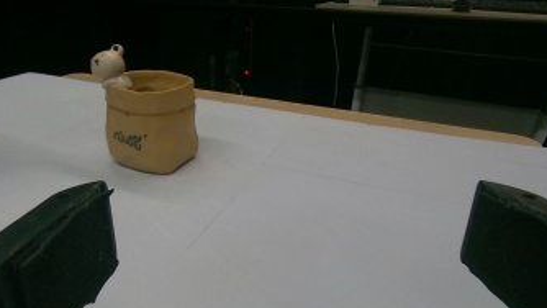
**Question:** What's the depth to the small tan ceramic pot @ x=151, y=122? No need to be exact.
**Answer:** About 0.30 m

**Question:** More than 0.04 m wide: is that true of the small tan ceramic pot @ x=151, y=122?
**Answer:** Yes

